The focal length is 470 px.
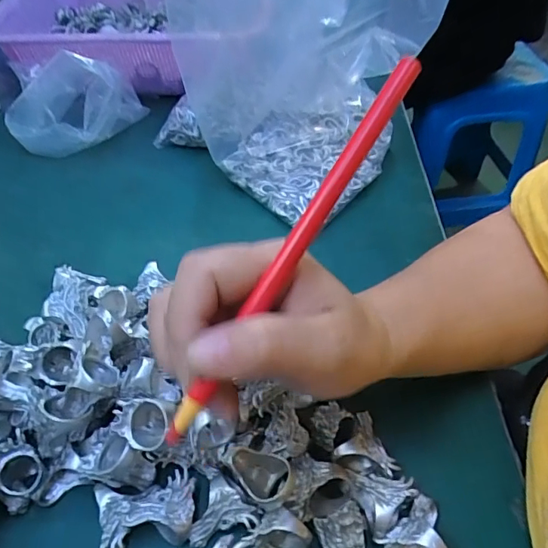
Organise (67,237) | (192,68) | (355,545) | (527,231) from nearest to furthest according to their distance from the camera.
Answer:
(355,545) < (527,231) < (67,237) < (192,68)

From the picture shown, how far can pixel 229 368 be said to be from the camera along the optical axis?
0.553 feet

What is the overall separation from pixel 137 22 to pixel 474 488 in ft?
2.080

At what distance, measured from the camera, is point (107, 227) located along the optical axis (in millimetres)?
423

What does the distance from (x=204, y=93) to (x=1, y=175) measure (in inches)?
8.42

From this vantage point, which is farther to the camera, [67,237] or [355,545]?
[67,237]

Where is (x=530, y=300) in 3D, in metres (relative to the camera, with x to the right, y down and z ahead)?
(0.146, 0.015, 0.270)

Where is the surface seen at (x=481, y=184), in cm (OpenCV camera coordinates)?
(61.2, -26.3, 139.3)

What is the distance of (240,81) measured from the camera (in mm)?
466

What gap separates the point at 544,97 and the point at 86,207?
93.7 centimetres

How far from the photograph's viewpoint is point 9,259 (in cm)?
39.5

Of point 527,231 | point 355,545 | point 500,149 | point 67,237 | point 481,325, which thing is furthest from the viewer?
point 500,149

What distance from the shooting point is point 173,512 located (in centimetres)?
24.4

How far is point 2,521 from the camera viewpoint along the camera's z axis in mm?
263

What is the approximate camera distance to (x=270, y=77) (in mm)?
471

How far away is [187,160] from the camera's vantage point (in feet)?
1.545

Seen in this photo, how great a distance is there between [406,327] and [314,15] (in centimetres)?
24.5

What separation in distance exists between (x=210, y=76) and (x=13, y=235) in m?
0.235

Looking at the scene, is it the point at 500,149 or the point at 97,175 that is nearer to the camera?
the point at 97,175

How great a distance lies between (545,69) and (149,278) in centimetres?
92.9

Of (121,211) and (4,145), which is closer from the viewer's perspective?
(121,211)

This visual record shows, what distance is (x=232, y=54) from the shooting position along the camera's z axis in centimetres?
46.6

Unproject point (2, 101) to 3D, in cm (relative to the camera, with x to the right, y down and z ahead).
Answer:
(-30.9, -19.7, 54.0)
